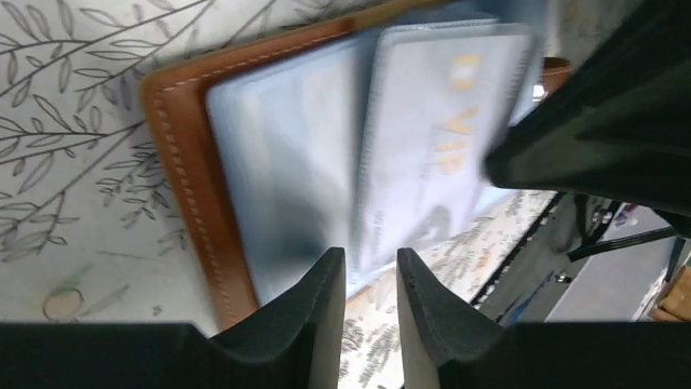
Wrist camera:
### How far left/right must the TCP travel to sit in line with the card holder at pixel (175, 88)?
left 4 cm

